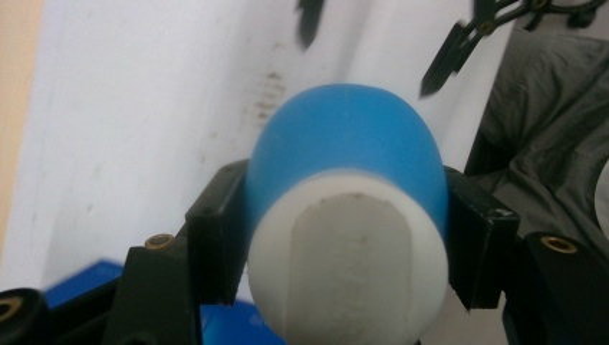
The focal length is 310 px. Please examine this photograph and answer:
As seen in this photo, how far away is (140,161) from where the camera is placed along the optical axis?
1.183ft

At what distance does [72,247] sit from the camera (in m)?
0.37

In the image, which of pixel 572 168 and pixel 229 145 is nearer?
pixel 229 145

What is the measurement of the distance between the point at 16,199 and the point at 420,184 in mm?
472

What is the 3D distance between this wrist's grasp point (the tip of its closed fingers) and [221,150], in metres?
0.27

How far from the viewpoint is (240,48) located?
0.34 m

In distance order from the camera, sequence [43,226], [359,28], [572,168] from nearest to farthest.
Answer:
[359,28], [43,226], [572,168]

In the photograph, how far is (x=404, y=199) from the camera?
0.206 ft

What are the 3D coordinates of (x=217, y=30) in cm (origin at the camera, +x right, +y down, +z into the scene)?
(-9.6, -15.7, 34.3)

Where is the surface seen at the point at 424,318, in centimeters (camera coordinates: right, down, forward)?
(2.5, 3.0, 6.5)

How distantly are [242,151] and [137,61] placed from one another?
155mm

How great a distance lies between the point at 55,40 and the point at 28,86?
0.06 metres

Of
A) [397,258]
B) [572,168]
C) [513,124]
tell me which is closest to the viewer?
[397,258]

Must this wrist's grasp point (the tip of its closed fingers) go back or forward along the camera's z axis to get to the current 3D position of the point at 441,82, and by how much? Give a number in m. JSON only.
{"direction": "forward", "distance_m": 0.077}

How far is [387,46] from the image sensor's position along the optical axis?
34.3 centimetres

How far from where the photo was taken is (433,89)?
0.20 metres

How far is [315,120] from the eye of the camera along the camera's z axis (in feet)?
0.27

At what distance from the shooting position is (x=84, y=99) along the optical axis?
354 mm

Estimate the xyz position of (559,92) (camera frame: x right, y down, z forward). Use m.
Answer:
(0.368, -0.116, 0.447)

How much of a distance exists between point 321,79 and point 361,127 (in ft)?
0.93

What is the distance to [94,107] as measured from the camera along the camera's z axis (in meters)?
0.35

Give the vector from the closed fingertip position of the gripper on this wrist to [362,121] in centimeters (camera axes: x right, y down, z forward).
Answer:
(0.5, -2.1, -3.2)

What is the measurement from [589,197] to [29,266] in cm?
72.7

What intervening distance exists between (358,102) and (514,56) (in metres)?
0.51

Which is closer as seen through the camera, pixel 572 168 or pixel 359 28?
pixel 359 28

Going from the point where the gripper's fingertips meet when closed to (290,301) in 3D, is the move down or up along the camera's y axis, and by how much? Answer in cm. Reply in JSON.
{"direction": "down", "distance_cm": 1.9}

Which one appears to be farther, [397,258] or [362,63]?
[362,63]
